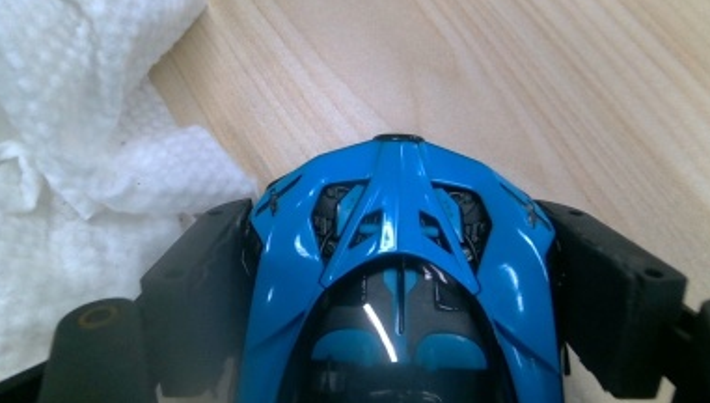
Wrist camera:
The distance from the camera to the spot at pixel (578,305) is 7.6 cm.
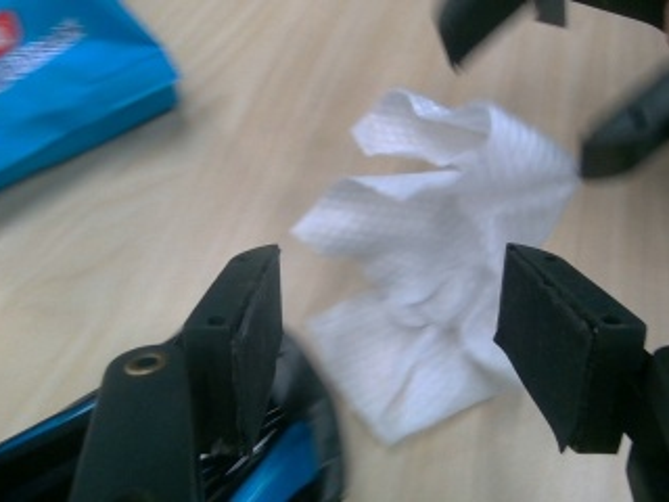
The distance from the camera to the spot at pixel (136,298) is 17.3 cm.
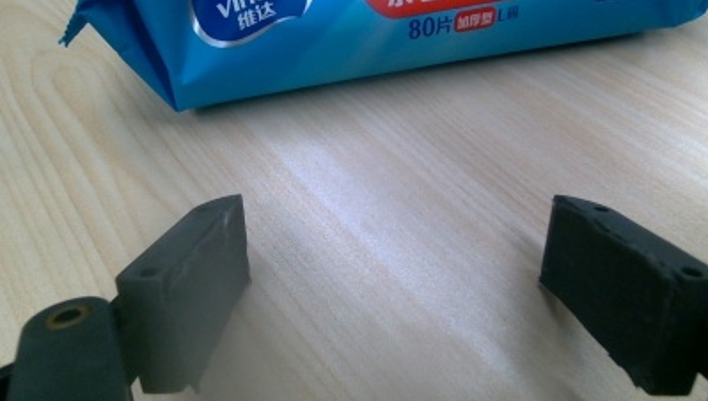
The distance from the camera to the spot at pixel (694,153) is 11.8 cm.
